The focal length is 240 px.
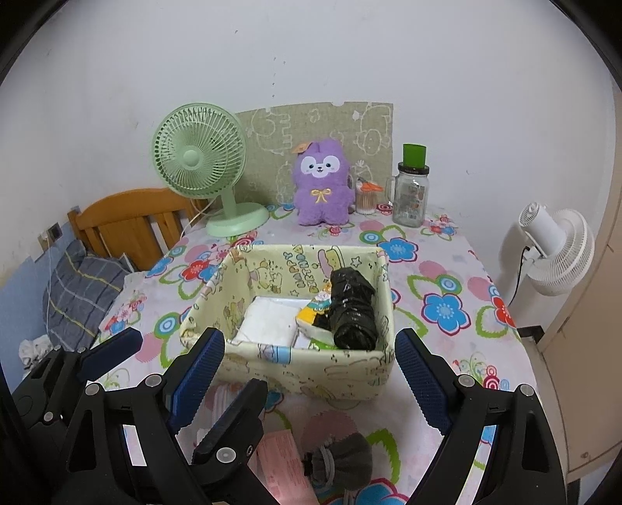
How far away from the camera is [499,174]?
50.6cm

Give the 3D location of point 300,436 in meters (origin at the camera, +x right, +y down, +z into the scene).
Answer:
(-0.009, 0.173, 0.199)

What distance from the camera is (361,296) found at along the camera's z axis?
0.797ft

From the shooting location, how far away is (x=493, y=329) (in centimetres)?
26.6

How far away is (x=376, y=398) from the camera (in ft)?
0.739

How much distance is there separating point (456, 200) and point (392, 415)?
0.623m

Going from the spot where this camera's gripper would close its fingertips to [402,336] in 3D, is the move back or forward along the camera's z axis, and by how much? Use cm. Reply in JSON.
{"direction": "back", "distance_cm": 2.2}

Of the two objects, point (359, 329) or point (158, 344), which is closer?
point (359, 329)

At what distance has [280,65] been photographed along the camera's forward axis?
0.444 metres

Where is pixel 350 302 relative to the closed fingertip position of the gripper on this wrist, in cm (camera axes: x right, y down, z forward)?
(4.0, -0.1, 10.4)

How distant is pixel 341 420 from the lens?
0.210 m

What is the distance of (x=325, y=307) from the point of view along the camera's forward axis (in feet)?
0.865

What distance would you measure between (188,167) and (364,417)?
0.504 meters

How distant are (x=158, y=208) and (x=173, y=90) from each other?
410 mm

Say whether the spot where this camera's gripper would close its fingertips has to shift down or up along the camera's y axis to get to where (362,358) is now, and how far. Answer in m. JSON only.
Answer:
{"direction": "down", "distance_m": 0.033}

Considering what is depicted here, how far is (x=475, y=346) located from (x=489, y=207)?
54.8 centimetres

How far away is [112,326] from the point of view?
1.079 ft

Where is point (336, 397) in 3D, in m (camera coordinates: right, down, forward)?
(0.028, 0.134, 0.219)

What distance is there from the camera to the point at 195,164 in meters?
0.404

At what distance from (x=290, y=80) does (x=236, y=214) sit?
38.2cm

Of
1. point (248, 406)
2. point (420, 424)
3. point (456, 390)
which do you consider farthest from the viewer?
point (420, 424)

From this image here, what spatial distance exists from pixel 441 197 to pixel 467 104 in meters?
0.295

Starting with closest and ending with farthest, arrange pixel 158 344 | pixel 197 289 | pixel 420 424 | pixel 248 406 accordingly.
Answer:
pixel 248 406
pixel 420 424
pixel 158 344
pixel 197 289

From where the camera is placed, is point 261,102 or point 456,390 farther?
point 261,102

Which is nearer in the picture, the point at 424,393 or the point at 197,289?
the point at 424,393

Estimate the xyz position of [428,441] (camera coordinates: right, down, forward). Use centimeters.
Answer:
(12.1, 17.9, 17.3)

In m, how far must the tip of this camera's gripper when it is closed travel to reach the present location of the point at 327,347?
0.132
